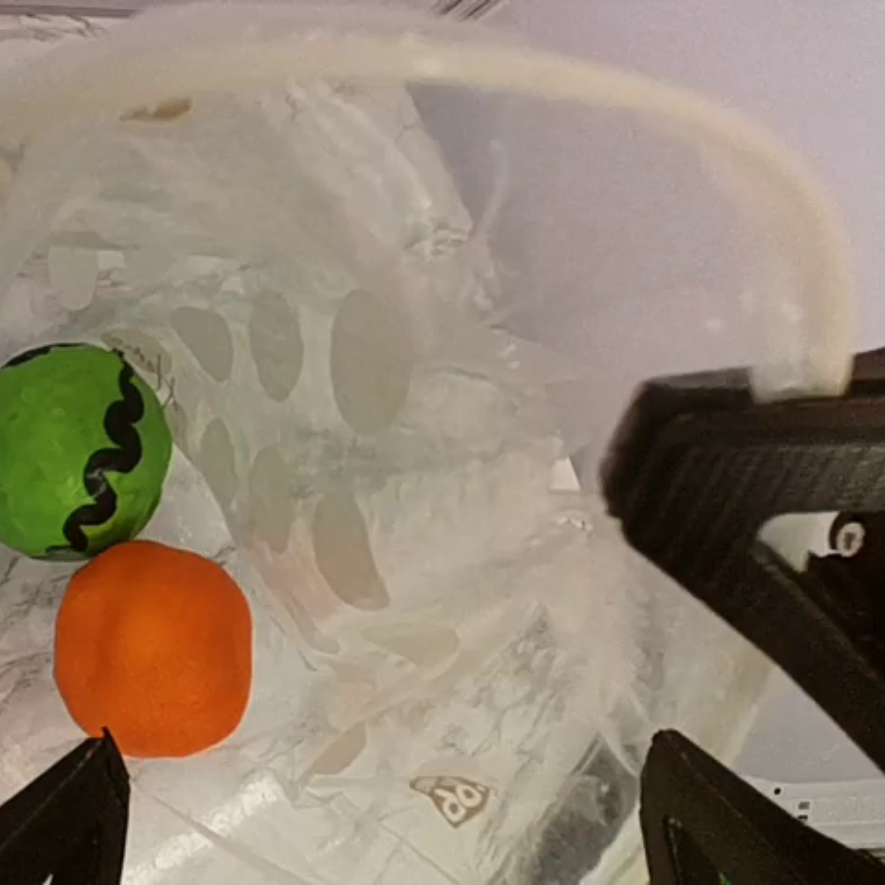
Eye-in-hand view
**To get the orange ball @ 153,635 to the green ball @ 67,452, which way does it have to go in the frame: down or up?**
Up.

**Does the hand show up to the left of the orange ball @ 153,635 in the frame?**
Nope.

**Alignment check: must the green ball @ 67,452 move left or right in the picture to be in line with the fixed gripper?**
Right.

